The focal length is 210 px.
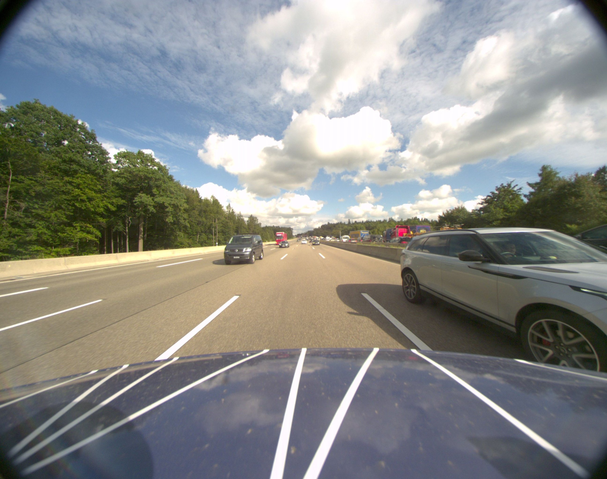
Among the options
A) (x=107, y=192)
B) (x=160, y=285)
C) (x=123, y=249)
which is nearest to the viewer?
(x=160, y=285)

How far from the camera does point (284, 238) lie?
232 feet

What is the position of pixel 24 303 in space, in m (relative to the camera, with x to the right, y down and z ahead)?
(-8.36, 1.84, 6.36)

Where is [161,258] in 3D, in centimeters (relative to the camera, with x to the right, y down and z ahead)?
(-1424, 163, 2121)

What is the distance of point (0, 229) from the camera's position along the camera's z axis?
86.0ft

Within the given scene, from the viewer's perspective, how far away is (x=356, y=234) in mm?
67120

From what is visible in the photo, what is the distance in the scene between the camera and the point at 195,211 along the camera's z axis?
69.7 meters

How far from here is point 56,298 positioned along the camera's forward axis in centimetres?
687

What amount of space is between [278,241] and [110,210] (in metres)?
40.9

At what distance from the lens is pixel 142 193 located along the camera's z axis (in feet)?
153

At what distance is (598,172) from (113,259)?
2646 inches

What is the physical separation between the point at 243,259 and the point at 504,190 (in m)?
51.0

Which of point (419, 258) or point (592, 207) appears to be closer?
point (419, 258)

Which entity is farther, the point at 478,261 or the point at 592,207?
the point at 592,207

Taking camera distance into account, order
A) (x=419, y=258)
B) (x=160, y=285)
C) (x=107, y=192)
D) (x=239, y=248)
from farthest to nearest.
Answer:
(x=107, y=192) → (x=239, y=248) → (x=160, y=285) → (x=419, y=258)

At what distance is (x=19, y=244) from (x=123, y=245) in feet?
75.3

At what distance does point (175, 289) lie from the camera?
7.67m

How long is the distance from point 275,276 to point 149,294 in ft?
15.3

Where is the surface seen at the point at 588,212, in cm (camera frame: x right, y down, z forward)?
(3692, -386, 2772)

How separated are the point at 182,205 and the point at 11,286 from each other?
39.4 metres

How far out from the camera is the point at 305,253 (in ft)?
79.8

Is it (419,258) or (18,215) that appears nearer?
(419,258)

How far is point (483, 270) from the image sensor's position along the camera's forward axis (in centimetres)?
383
